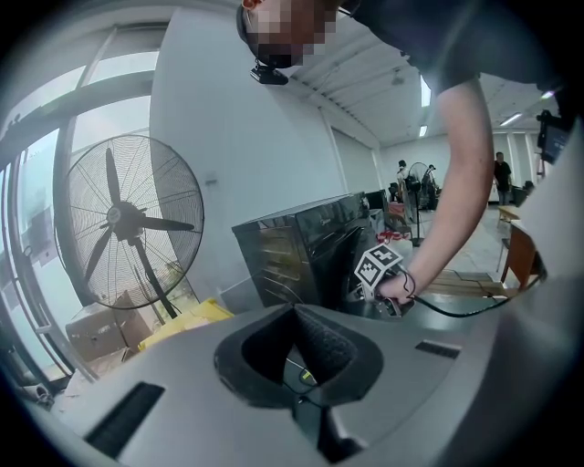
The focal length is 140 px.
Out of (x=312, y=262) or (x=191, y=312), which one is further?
(x=191, y=312)

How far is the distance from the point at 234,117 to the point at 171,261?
1336 millimetres

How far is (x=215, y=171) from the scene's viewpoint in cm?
93.6

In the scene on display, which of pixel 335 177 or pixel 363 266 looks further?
pixel 335 177

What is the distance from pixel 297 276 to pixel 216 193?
2.931ft

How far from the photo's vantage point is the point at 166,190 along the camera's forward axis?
0.488 m

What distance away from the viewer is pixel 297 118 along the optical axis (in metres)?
1.728

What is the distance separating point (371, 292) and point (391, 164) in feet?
19.918

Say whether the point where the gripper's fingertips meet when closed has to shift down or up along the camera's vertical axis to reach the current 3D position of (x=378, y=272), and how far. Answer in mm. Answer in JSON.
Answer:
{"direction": "down", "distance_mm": 26}

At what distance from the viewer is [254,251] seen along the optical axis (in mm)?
566

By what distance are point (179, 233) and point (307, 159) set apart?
180.6cm

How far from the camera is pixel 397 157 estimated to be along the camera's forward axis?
3.990 m

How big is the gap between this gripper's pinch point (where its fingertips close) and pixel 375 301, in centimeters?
27.4

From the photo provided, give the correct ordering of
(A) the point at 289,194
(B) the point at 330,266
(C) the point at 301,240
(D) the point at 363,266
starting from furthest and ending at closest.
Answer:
(A) the point at 289,194 → (B) the point at 330,266 → (C) the point at 301,240 → (D) the point at 363,266

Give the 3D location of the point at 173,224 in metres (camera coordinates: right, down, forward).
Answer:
(-0.507, -0.042, 0.499)

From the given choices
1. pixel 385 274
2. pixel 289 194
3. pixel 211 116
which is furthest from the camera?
pixel 289 194

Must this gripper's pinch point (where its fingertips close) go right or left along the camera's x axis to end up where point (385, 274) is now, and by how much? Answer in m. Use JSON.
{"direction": "right", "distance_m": 0.195}

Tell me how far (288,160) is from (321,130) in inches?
56.86

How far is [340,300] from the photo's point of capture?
45.8 centimetres

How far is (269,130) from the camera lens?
1327mm

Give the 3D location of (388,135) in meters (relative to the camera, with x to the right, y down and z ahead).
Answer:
(3.683, -3.711, 3.842)

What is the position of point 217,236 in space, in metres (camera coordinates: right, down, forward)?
(-0.528, 0.017, 0.943)

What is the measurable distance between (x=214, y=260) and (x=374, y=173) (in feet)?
18.523

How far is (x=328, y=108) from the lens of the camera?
2.498 metres

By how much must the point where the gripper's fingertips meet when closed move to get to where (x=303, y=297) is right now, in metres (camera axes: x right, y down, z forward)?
(0.038, 0.162, 0.331)

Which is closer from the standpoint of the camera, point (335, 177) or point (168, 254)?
point (168, 254)

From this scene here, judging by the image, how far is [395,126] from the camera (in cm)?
325.6
